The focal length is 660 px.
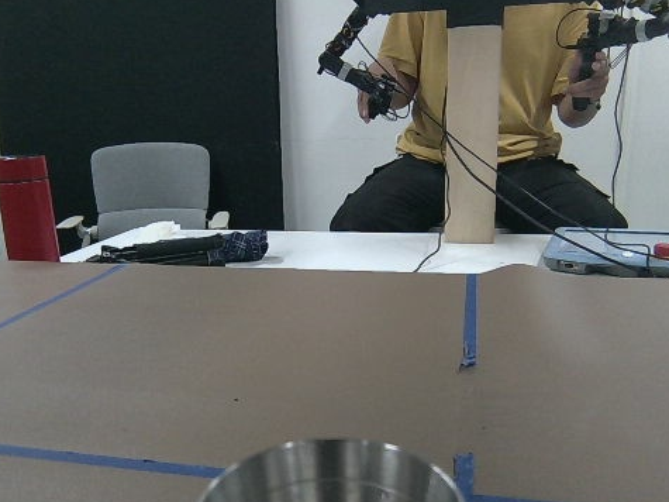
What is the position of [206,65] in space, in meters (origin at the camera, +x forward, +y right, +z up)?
(2.439, -0.472, 0.680)

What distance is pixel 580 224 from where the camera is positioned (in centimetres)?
140.0

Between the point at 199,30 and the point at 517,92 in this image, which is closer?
the point at 517,92

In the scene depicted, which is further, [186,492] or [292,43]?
[292,43]

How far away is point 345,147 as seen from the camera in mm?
2554

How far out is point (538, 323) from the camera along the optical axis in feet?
1.769

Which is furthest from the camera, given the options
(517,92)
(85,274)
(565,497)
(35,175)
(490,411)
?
(517,92)

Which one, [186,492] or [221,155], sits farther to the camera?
[221,155]

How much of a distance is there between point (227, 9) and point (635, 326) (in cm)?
217.2

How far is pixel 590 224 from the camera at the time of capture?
138.8cm

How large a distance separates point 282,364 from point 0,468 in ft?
0.640

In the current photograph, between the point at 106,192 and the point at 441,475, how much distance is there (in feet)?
7.911

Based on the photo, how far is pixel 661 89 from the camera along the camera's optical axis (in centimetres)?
233.4

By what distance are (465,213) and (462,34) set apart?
1.056 feet

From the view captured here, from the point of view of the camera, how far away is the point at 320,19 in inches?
96.71

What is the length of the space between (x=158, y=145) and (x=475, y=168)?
1.484m

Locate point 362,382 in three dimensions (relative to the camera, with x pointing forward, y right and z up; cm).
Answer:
(43.6, 1.9, -8.8)

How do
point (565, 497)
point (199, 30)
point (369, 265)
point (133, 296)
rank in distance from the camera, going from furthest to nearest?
point (199, 30) → point (369, 265) → point (133, 296) → point (565, 497)

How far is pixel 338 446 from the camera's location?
6.38 inches

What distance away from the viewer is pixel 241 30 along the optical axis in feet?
7.875

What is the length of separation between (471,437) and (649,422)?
106 mm

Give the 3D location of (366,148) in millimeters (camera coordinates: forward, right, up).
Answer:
(2545, 124, 391)

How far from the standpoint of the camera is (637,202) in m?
2.430
